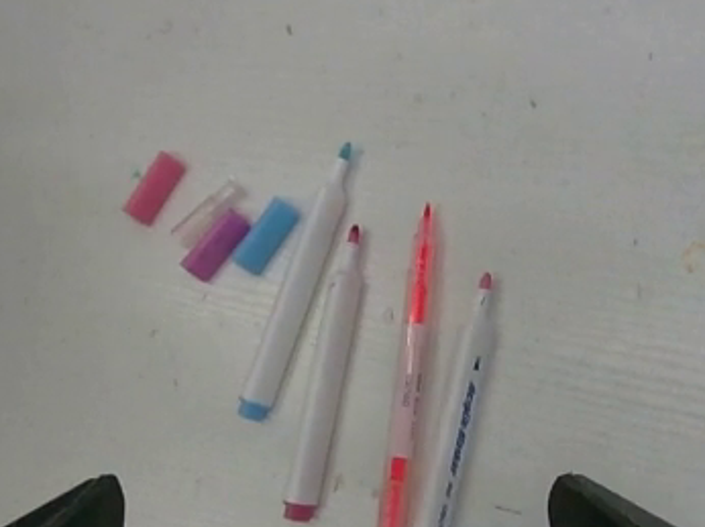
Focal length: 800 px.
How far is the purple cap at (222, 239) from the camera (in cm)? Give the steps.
Real size ≈ 3.0 cm
Edge pixels: (193, 273), (242, 216)
Size in the image = √((242 − 193)² + (273 − 216)²) = 75 px
Distance from the camera = focal length × real size / size in the image = 800 × 3.0 / 75 = 32.0 cm
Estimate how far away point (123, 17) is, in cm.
35.8
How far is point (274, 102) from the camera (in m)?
0.33
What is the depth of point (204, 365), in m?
0.32
